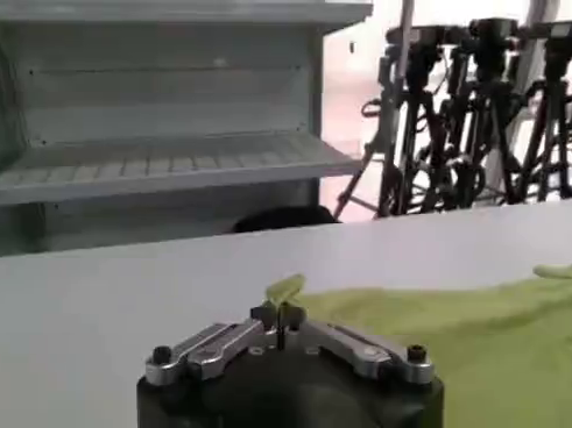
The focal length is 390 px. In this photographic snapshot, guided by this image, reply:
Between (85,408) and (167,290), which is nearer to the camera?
(85,408)

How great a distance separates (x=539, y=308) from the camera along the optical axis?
0.32 metres

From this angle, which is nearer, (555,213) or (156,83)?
(555,213)

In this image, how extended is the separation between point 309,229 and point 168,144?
0.78 metres

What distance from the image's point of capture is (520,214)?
1.796ft

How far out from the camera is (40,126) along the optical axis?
1.05 meters

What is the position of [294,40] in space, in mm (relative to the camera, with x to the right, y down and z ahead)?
(23, -541, 1203)

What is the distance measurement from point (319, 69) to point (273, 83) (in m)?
0.16

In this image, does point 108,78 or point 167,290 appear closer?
point 167,290

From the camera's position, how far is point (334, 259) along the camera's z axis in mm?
415

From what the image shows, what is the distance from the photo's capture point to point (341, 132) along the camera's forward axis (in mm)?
1423

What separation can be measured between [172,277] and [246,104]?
0.95 metres

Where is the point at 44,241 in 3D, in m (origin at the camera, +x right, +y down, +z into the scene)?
(-0.753, 0.085, 1.134)

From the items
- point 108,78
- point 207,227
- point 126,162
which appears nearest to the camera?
point 126,162

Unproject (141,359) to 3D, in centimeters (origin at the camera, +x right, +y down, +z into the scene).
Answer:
(-10.5, 10.6, 27.0)

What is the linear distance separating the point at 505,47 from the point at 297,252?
116.3 centimetres

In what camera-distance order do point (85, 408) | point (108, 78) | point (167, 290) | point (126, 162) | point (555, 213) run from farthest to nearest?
1. point (108, 78)
2. point (126, 162)
3. point (555, 213)
4. point (167, 290)
5. point (85, 408)

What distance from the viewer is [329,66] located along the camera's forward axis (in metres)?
1.31

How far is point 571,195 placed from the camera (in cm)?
151.4

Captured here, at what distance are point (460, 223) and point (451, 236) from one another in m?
0.05

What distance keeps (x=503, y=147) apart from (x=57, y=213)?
58.52 inches

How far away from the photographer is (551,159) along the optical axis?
4.651ft

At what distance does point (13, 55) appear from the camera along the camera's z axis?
3.206 feet
